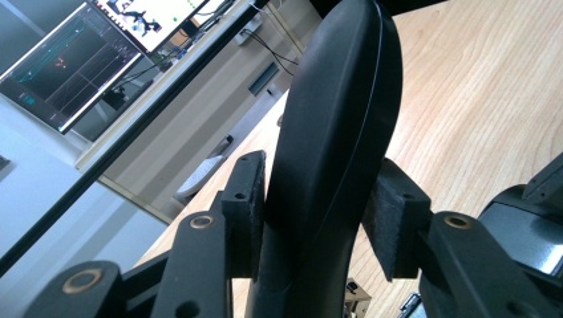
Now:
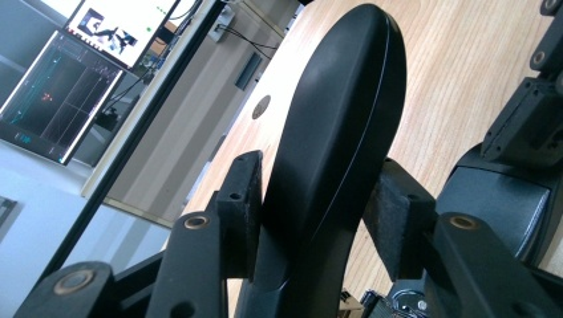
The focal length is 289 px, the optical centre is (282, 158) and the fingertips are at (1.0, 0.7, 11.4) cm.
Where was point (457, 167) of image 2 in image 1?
[493, 203]
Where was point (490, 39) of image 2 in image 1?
[529, 98]
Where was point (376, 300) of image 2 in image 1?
[415, 308]
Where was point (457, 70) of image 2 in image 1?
[495, 120]
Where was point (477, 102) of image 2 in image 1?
[512, 150]
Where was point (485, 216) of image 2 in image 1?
[514, 247]
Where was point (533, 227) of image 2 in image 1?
[560, 263]
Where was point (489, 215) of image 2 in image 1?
[519, 247]
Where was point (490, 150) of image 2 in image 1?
[533, 195]
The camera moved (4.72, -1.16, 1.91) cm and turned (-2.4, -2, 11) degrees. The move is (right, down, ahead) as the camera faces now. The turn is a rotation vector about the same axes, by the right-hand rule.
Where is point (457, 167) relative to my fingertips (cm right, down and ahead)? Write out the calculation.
In image 1: (493, 203)
Lens distortion: small
With the camera's turn undone = (493, 203) rotated by (2.4, 2, -11) degrees = (512, 149)
Shift in x = 512 - 457 = 55 px
Pixels from centre = 512 - 282 = 230 px
Depth = (focal length * move right - pixels from centre * move ahead) / shift = (289 * 4.72 - 230 * 1.91) / 55 = (1364.08 - 439.3) / 55 = 924.78 / 55 = 16.8 cm
Right of the camera = (x - centre x) * depth / focal length = (457 - 282) * 16.8 / 289 = 10.2 cm
Down from the camera = (y - centre y) * depth / focal length = (167 - 158) * 16.8 / 289 = 0.5 cm
Offset = (right, down, depth) - fingertips = (10.2, 0.5, 16.8) - (1.0, 0.7, 11.4) = (9.2, -0.2, 5.4) cm
Between the fingers? no
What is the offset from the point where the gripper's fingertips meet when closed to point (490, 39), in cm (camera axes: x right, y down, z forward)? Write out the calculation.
In image 1: (529, 98)
Lens distortion: small
With the camera's turn undone = (529, 98) rotated by (2.4, 2, -11) degrees = (532, 34)
Shift in x = 532 - 490 = 42 px
Pixels from centre = 532 - 282 = 250 px
Depth = (focal length * move right - pixels from centre * move ahead) / shift = (289 * 4.72 - 250 * 1.91) / 42 = (1364.08 - 477.5) / 42 = 886.58 / 42 = 21.1 cm
Right of the camera ~ 15.4 cm
Down from the camera ~ -8.8 cm
Offset = (right, down, depth) - fingertips = (15.4, -8.8, 21.1) - (1.0, 0.7, 11.4) = (14.4, -9.5, 9.7) cm
Between the fingers? no
